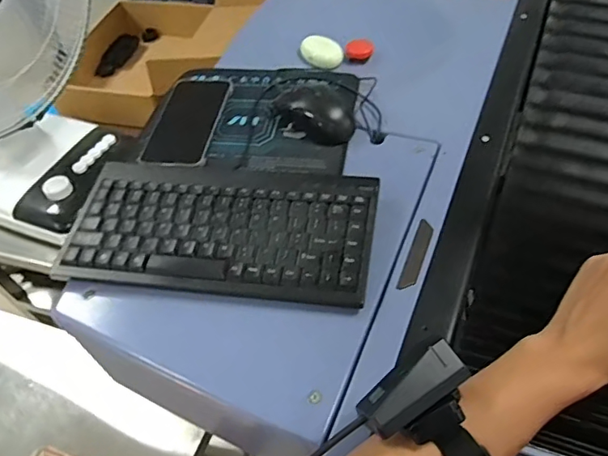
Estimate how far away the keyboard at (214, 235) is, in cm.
49.4
